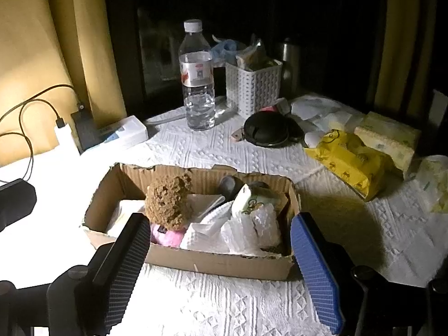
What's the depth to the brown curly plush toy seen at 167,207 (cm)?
approximately 33.0 cm
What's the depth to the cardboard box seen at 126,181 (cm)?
approximately 41.2 cm
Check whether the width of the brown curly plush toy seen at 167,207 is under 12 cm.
yes
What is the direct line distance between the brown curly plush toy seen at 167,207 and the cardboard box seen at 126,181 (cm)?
approximately 11.6 cm
